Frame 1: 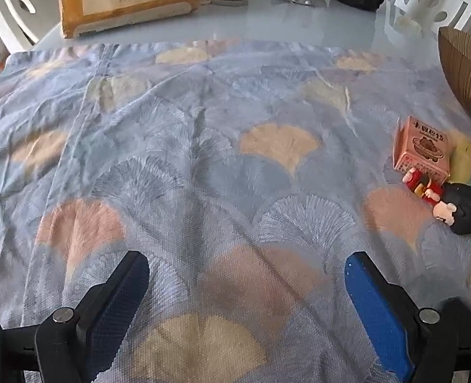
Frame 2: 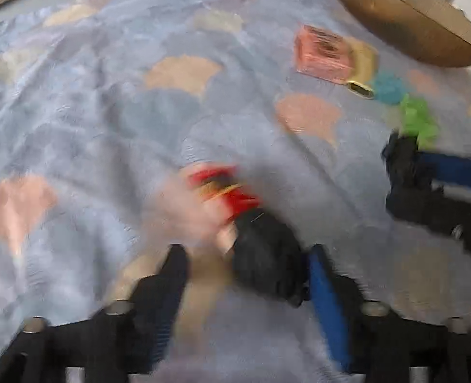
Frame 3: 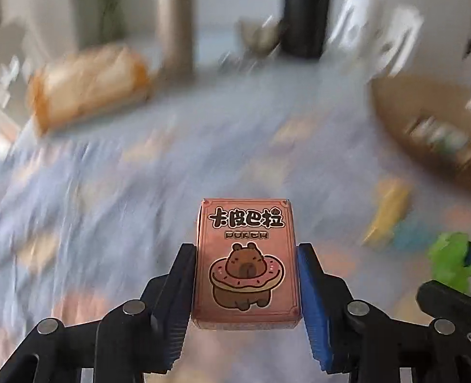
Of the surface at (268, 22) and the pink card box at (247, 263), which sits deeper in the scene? The surface at (268, 22)
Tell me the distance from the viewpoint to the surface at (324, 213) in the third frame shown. 27.0 centimetres
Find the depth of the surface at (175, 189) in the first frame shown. 16.7 centimetres
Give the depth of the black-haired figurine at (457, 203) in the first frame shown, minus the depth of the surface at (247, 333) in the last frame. -3.9 centimetres
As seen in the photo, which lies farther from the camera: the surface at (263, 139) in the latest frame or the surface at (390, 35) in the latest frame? The surface at (390, 35) in the latest frame
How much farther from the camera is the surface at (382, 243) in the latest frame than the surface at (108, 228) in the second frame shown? 11.4 centimetres
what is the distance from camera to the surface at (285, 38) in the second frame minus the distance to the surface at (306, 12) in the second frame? -4.5 centimetres
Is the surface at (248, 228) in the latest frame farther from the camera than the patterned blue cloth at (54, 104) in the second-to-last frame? No
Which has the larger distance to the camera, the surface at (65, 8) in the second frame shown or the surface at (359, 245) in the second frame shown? The surface at (65, 8) in the second frame shown
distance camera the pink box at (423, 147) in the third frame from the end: 18.4 centimetres
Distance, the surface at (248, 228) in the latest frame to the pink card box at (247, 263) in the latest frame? 1.6 centimetres
